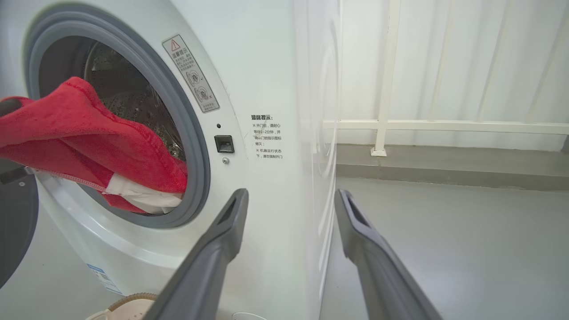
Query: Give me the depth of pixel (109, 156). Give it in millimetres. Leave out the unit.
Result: 259
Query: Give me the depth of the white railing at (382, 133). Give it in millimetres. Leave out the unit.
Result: 977
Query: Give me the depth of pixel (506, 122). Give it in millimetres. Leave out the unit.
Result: 857
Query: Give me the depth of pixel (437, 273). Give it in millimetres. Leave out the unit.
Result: 562
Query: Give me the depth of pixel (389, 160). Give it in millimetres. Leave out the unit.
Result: 1001
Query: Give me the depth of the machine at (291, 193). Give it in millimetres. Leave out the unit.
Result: 237
